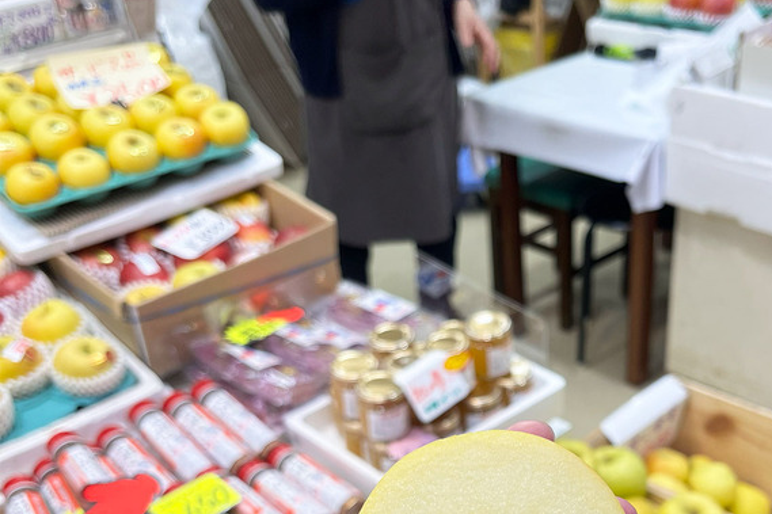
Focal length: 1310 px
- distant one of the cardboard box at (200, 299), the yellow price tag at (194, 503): cardboard box
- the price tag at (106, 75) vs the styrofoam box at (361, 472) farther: price tag
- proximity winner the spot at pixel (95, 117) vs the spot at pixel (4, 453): spot at pixel (4, 453)
